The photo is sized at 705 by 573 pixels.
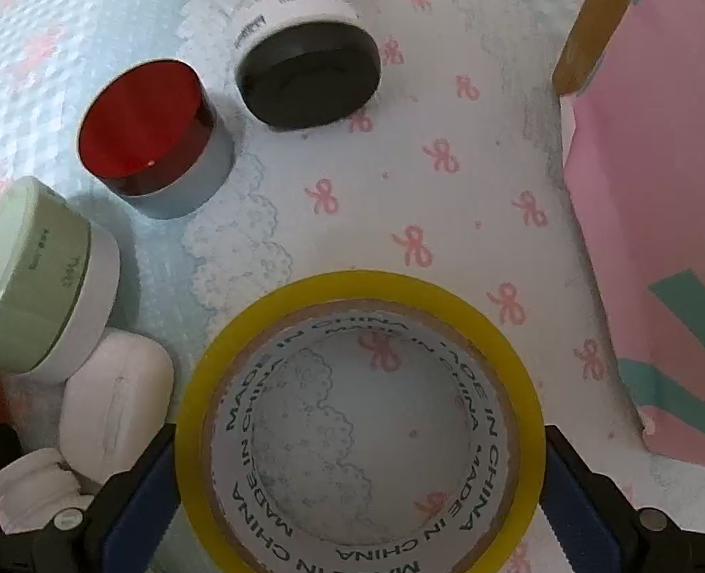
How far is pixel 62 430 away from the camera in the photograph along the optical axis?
0.415 ft

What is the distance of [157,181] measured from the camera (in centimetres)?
13.0

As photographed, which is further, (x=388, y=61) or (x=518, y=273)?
(x=388, y=61)

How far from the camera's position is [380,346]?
5.46 inches

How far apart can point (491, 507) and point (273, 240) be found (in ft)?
0.362

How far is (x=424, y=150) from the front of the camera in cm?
15.1

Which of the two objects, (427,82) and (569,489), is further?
(427,82)

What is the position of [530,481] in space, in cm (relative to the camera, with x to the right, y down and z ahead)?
(4.7, 5.1, 9.4)

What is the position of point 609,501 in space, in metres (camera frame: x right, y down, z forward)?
(0.055, 0.045, 0.070)

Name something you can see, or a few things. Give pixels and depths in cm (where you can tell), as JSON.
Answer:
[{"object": "pale green jar", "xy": [27, 282]}, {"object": "yellow tape roll", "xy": [359, 451], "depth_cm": 13.2}, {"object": "red-lidded jar", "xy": [150, 132], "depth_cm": 12.4}, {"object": "white earbud case", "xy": [116, 407], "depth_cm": 12.8}, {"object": "black-lidded jar", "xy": [304, 49], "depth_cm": 12.1}]

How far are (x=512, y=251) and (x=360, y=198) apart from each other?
5.7cm

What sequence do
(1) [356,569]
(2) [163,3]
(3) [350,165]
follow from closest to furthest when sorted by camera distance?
(1) [356,569] < (3) [350,165] < (2) [163,3]

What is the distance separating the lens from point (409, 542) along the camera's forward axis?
0.370 ft

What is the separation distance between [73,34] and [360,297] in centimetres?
24.5

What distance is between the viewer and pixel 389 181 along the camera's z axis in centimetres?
14.9

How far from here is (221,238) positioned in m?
0.146

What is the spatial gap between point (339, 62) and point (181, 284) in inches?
3.75

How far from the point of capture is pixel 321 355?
0.139 metres
